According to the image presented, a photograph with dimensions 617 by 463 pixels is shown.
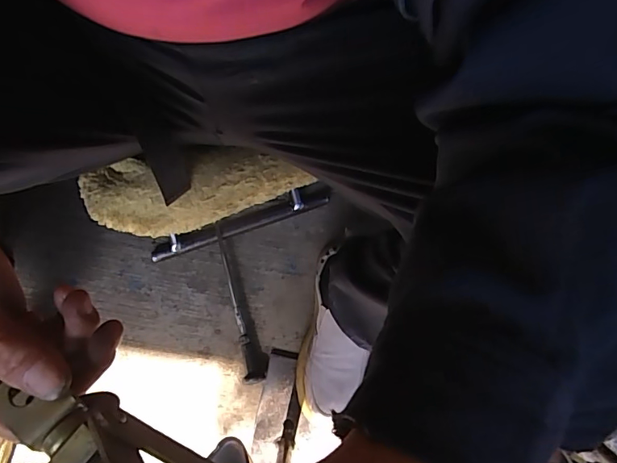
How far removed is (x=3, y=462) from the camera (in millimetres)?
558

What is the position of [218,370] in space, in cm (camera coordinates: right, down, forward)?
(-13.2, 20.2, 64.0)

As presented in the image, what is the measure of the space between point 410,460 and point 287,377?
536 millimetres

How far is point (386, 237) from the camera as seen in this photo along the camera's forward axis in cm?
51.0

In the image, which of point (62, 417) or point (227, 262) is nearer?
point (62, 417)

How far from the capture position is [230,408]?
625 mm

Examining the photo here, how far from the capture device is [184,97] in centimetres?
37.5

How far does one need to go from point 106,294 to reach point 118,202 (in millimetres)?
255

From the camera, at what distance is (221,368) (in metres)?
0.642

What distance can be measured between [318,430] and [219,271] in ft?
0.886

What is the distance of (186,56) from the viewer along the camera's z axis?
349 millimetres

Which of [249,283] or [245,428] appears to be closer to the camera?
[245,428]

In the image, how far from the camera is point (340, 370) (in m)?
0.604

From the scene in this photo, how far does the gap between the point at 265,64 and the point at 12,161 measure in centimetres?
21.2

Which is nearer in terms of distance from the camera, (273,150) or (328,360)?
(273,150)

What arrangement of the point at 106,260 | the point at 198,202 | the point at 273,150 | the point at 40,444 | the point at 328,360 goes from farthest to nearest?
1. the point at 106,260
2. the point at 328,360
3. the point at 198,202
4. the point at 273,150
5. the point at 40,444

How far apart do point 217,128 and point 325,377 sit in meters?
0.359

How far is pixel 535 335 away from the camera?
5.89 inches

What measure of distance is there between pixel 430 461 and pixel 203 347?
566 millimetres

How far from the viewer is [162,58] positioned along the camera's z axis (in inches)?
13.86

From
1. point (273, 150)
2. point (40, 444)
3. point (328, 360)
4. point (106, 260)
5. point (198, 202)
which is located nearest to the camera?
point (40, 444)

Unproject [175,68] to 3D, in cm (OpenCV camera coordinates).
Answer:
(-10.4, -12.5, 35.8)

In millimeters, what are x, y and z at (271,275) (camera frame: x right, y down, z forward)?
(-58, 69, 693)
